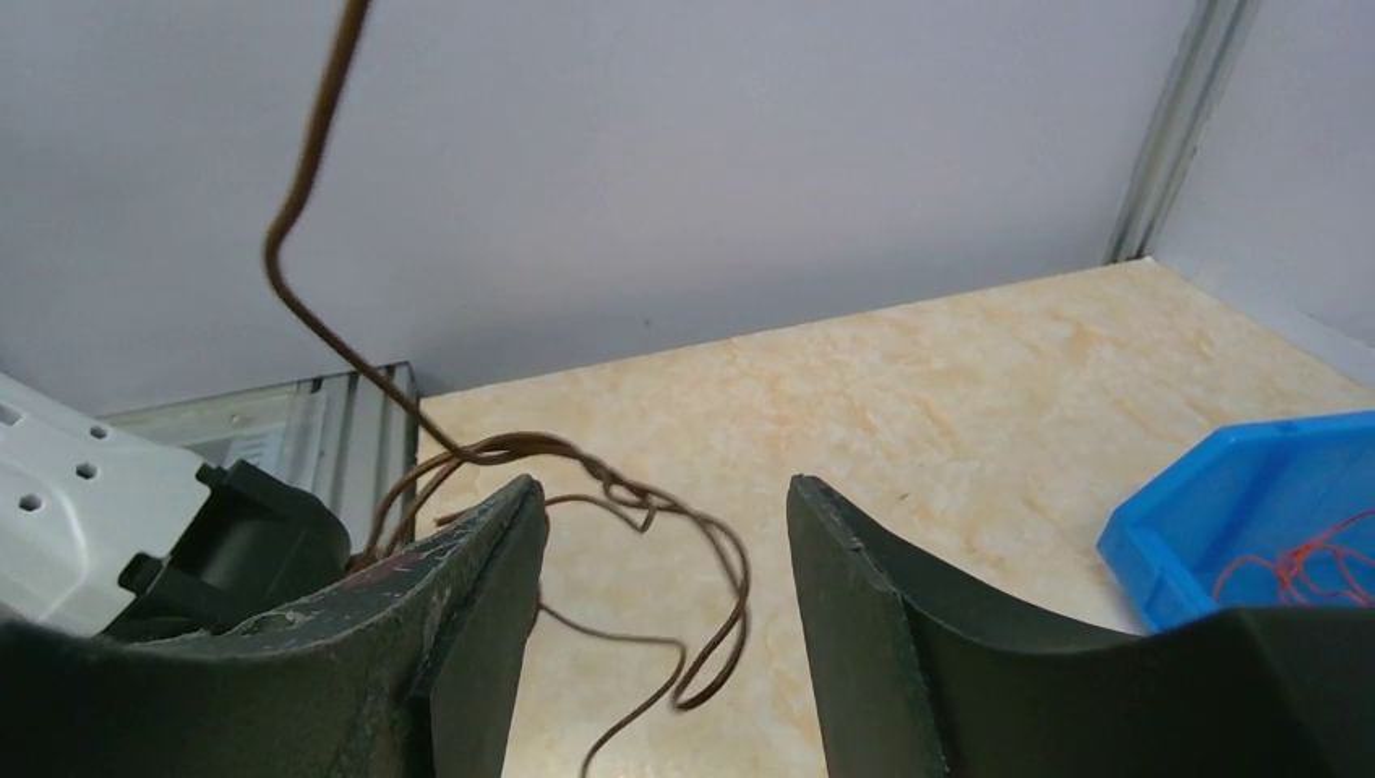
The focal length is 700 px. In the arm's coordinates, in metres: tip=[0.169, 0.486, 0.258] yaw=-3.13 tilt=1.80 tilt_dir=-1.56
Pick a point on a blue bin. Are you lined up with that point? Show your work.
Blue bin: at (1267, 485)
Spot straight below the gripper: below the picture
Gap right in the picture ≈ 0.303 m
Gap up in the picture ≈ 0.153 m
Picture right, in the arm's axes = (cos(yaw), sin(yaw)) = (cos(-3.13), sin(-3.13)) = (-1.000, -0.012)
Picture up, in the arm's axes = (-sin(yaw), cos(yaw)) = (0.012, -1.000)
Move = gap right × picture right + gap up × picture up = 0.303 × (-1.000, -0.012) + 0.153 × (0.012, -1.000) = (-0.301, -0.157) m
New position = tip + move = (0.169, 0.486) + (-0.301, -0.157) = (-0.132, 0.329) m
Length of the move = √((-0.301)² + (-0.157)²) = 0.339 m
Lined up (within 0.02 m)? 0.339 ≥ 0.02, so no
